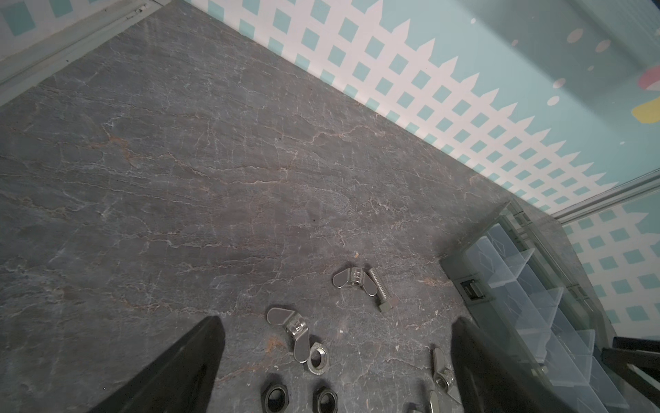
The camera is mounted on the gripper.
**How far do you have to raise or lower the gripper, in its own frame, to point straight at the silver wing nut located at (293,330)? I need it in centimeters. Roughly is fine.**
down by 12 centimeters

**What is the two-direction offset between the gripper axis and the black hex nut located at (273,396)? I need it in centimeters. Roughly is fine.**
left by 5 centimeters, then down by 14 centimeters

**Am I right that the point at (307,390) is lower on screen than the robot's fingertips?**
yes

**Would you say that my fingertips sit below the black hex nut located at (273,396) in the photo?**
no

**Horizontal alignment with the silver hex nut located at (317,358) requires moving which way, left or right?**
left

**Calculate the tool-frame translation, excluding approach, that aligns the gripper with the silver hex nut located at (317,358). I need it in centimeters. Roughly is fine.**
left by 2 centimeters, then down by 15 centimeters

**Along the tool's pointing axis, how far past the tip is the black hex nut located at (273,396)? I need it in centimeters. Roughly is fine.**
approx. 5 centimeters

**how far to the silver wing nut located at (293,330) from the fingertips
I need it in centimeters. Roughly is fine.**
approx. 15 centimeters

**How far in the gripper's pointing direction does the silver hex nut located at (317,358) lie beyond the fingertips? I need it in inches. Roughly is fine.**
approx. 3 inches

